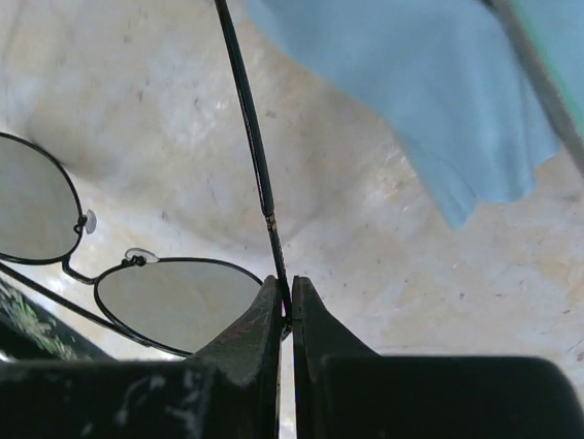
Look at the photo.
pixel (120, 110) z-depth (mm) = 161
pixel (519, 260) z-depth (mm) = 175
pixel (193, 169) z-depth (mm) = 168
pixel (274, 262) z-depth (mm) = 170
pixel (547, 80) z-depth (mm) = 137
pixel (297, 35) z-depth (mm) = 132
